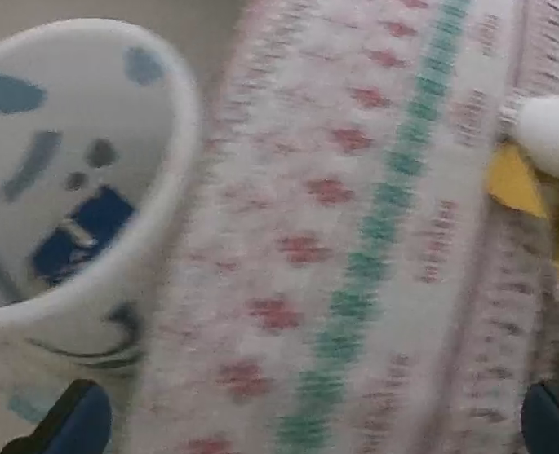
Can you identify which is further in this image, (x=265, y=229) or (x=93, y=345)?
(x=93, y=345)

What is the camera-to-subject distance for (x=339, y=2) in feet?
0.850

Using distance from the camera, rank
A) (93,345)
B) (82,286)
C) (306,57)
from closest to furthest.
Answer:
(82,286)
(306,57)
(93,345)

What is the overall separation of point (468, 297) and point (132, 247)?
0.441ft

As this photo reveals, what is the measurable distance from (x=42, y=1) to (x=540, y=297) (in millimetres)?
858

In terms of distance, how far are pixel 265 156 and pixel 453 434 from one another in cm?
13.4

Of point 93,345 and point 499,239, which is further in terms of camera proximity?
point 93,345

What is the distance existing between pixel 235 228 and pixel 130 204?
212mm

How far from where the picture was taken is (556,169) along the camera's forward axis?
7.48 inches

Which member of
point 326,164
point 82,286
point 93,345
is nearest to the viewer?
point 82,286

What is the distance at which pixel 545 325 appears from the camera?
0.179 meters

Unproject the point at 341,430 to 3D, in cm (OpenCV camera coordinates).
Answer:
(2.1, 7.0, 16.2)

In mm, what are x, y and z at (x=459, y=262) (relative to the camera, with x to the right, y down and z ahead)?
(72, 14, 191)

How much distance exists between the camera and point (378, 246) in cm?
19.4

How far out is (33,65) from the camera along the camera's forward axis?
27.8 cm

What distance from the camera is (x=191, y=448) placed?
0.516 feet

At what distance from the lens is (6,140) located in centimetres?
30.4

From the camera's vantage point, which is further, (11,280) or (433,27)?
(11,280)

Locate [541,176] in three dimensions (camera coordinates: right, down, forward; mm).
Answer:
(113, -23, 197)

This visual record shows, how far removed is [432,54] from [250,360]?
179 millimetres

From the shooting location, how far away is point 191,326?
0.179 meters

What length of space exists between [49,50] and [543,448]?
12.28 inches

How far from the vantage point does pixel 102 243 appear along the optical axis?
1.210 feet
